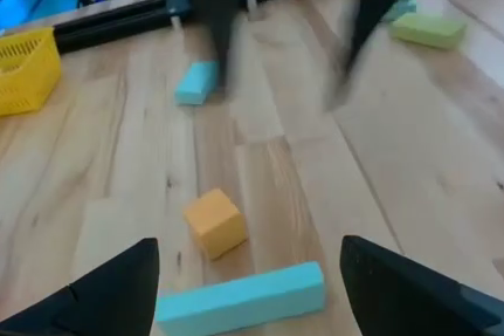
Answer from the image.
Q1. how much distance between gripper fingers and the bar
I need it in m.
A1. The bar is 0.099 meters away.

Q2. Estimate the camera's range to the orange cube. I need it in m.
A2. Around 0.239 meters.

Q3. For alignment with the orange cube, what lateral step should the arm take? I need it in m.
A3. Just about 0.010 meters left.

